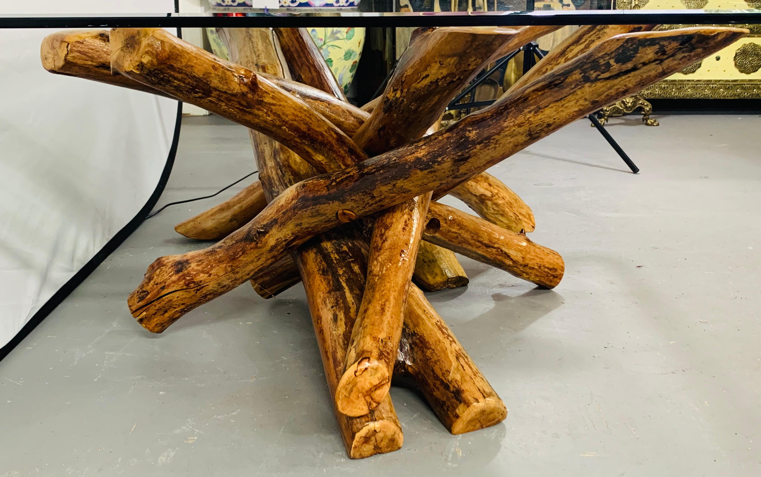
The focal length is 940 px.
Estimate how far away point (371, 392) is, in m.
1.430
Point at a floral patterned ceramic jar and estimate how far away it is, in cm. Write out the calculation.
Pixel: (328, 45)
Edge pixels: (209, 40), (360, 53)
Apparent size = sqrt((360 - 209)**2 + (53 - 40)**2) = 152 px
Actual size ~ 48.5 cm
Depth = focal length * actual size / apparent size = 940 * 48.5 / 152 = 299.9 cm
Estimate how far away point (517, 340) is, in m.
1.693
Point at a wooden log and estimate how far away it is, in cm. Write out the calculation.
Pixel: (420, 164)
Edge pixels: (132, 305), (744, 31)
Apparent size = sqrt((744 - 132)**2 + (305 - 31)**2) = 671 px
Actual size ~ 109.5 cm
Depth = focal length * actual size / apparent size = 940 * 109.5 / 671 = 153.4 cm
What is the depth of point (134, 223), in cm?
213.1
